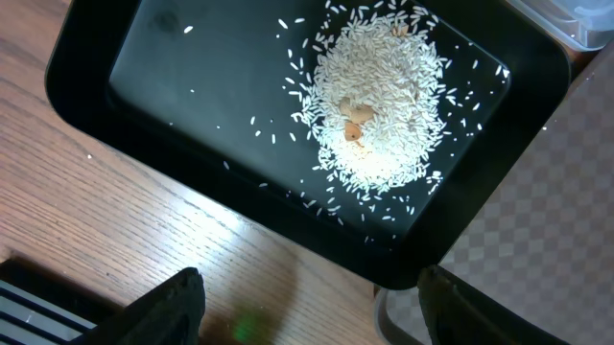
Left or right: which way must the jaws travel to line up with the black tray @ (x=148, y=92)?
Left, no doubt.
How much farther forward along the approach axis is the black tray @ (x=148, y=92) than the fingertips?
Around 14.7 centimeters to go.
